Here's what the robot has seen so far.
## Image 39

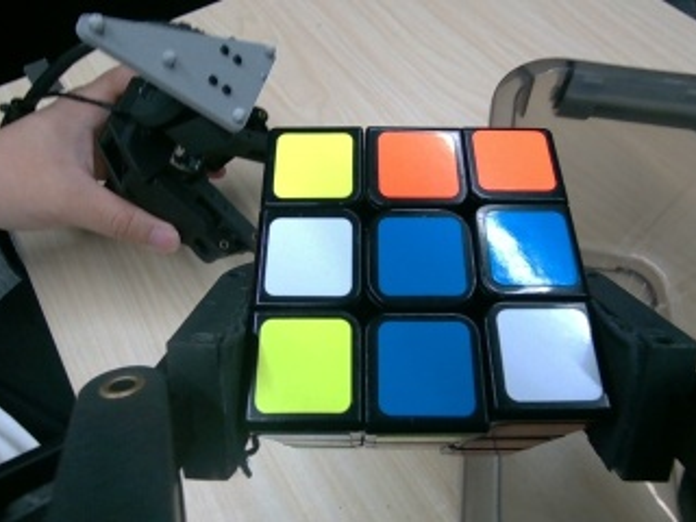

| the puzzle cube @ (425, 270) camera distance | 3.2 in. |
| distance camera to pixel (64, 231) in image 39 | 13.4 in. |
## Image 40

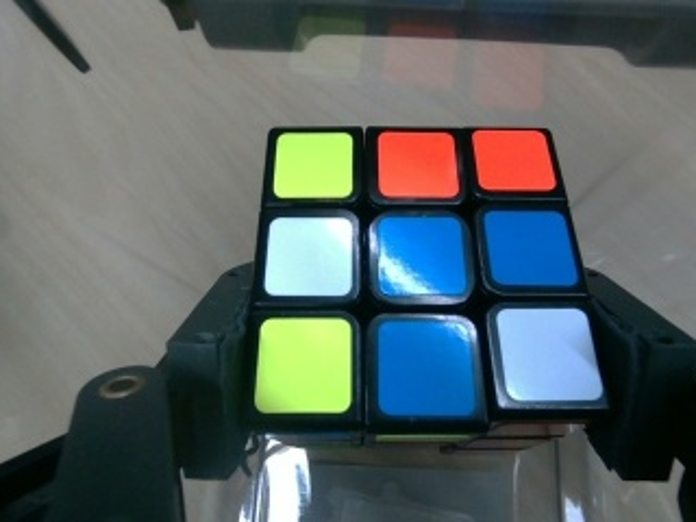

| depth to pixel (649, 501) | 6.0 in. |
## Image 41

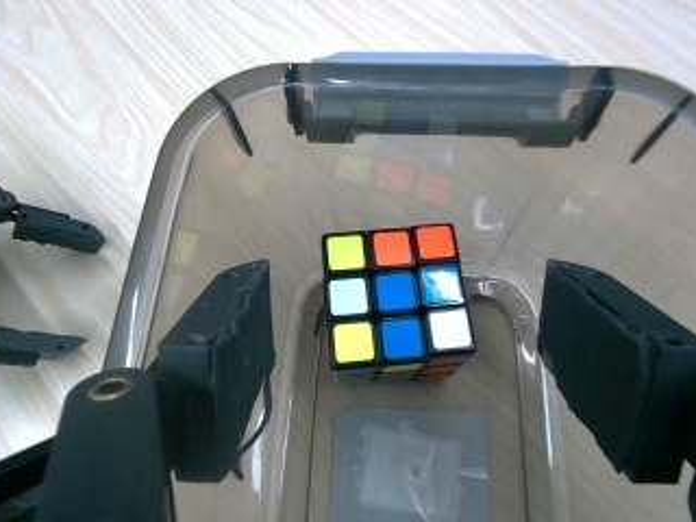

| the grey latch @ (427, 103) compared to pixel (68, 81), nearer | The grey latch @ (427, 103). |
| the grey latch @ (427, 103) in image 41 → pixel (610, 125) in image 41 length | 2.2 in. |
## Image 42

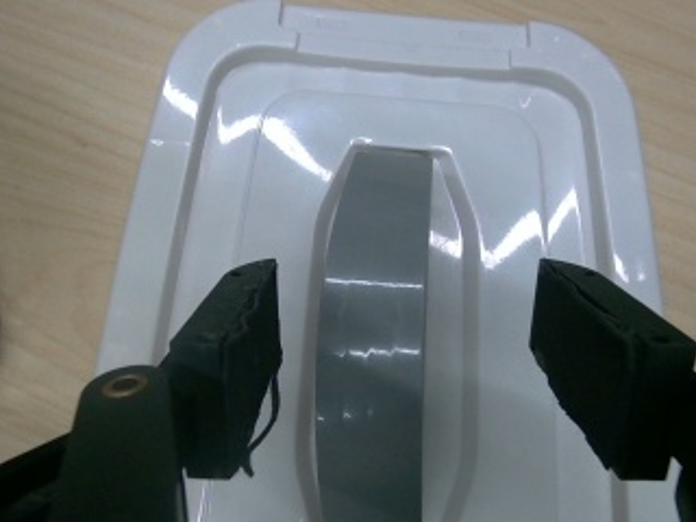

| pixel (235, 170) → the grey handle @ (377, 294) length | 3.3 in. |
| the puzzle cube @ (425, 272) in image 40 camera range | 3.2 in. |
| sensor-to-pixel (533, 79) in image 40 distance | 7.7 in. |
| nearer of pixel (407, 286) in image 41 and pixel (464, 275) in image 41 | Pixel (407, 286) in image 41. |
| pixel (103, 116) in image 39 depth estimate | 10.3 in. |
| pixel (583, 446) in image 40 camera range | 6.1 in. |
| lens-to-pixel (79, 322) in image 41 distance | 10.1 in. |
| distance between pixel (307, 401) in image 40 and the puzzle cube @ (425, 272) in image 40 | 1.1 in. |
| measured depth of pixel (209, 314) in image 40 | 3.0 in. |
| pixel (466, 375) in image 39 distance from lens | 2.8 in. |
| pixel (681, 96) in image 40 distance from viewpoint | 7.5 in. |
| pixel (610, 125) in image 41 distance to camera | 5.6 in. |
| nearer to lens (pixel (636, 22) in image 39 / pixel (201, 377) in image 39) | Pixel (201, 377) in image 39. |
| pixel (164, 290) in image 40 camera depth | 7.1 in. |
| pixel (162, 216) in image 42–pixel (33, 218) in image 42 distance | 1.8 in. |
